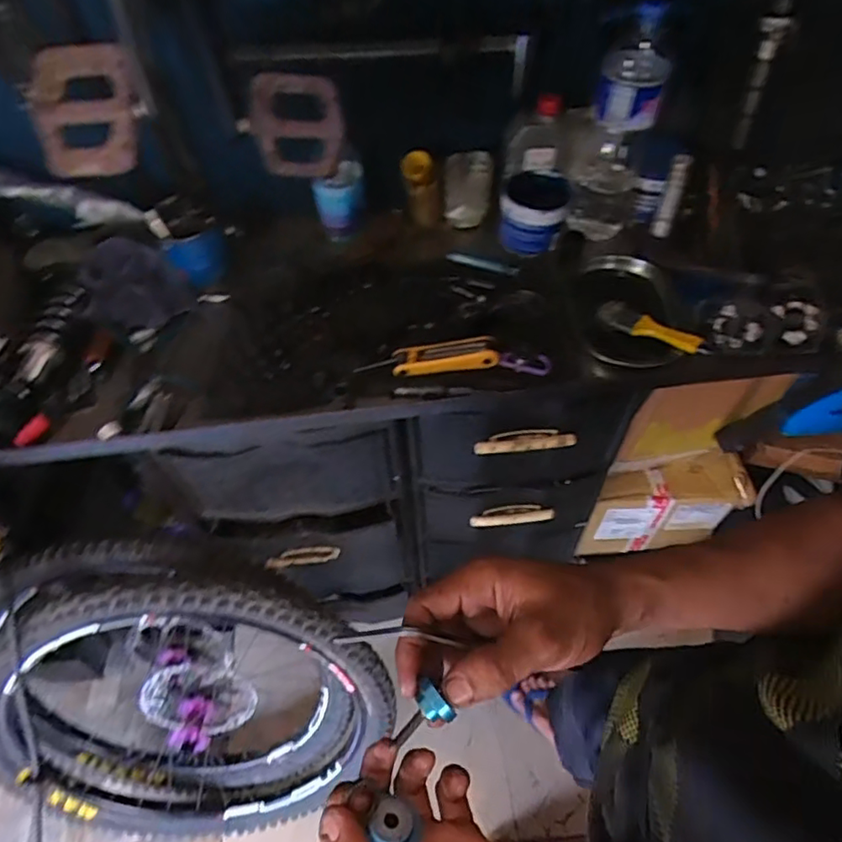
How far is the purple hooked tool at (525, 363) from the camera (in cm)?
74.2
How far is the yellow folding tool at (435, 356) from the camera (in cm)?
74.2
